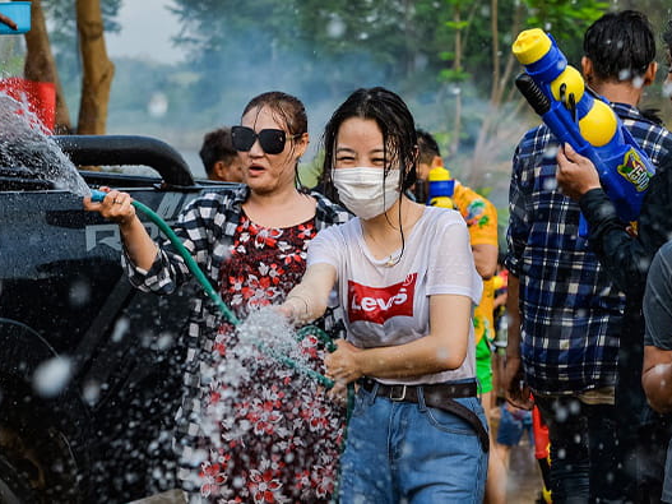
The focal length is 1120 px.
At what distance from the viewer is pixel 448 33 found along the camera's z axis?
65.5ft

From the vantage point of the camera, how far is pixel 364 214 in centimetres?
335

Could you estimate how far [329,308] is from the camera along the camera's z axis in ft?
12.8

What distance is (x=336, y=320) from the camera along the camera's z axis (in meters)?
3.96

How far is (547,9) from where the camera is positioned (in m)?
13.4

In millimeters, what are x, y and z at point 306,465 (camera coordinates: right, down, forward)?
(-102, 738, 3892)

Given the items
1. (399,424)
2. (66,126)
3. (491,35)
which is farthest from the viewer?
(491,35)

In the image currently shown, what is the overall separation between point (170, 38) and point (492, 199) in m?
11.0

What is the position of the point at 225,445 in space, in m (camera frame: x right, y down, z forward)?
(-0.38, 0.67, 3.87)

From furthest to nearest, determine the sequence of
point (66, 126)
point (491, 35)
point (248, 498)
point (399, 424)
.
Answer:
1. point (491, 35)
2. point (66, 126)
3. point (248, 498)
4. point (399, 424)

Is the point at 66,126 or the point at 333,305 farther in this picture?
the point at 66,126

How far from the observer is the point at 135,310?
13.6 ft

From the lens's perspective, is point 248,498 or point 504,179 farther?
point 504,179

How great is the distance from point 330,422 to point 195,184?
4.69 feet

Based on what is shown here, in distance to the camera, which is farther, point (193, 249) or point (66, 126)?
point (66, 126)

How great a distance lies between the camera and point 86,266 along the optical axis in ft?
13.2

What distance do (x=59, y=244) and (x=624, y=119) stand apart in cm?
209

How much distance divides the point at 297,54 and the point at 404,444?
19632 mm

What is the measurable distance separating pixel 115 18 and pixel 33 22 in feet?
69.7

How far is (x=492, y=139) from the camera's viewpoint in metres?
19.3

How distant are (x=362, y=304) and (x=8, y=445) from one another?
1450mm

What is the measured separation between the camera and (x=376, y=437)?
3250 millimetres

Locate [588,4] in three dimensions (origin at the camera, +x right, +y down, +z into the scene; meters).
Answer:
(3.14, -3.08, 14.14)
